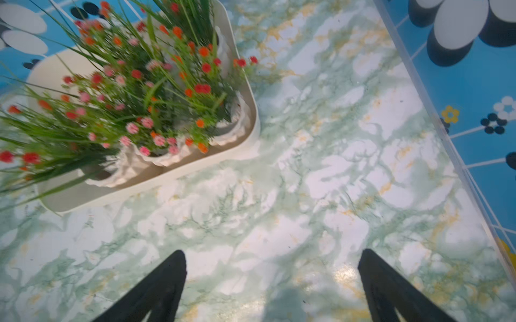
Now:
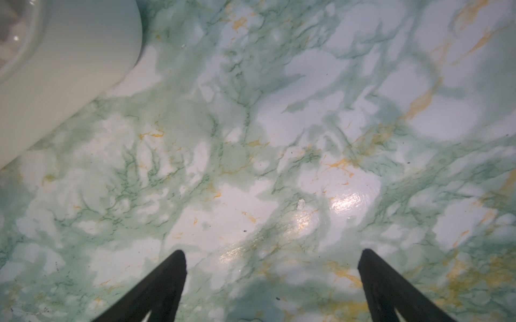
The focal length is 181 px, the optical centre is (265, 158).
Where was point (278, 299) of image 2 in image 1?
[304, 302]
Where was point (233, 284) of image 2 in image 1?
[275, 287]
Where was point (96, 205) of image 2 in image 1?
[198, 218]
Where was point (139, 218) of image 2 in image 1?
[223, 230]
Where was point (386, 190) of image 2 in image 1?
[372, 231]
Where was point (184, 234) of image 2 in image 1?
[250, 245]
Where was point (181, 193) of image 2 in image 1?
[255, 217]
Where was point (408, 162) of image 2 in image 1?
[382, 216]
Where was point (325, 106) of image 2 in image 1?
[340, 181]
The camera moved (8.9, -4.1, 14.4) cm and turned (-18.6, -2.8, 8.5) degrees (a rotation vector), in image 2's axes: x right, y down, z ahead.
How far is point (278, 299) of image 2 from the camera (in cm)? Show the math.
Match in image 1: (304, 302)
Lens distortion: small, but non-square pixels can throw off triangulation
Depth ≈ 19.4 cm
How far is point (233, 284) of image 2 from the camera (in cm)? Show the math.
Match in image 1: (275, 287)
Lens distortion: small, but non-square pixels can throw off triangulation
Depth ≈ 19.6 cm
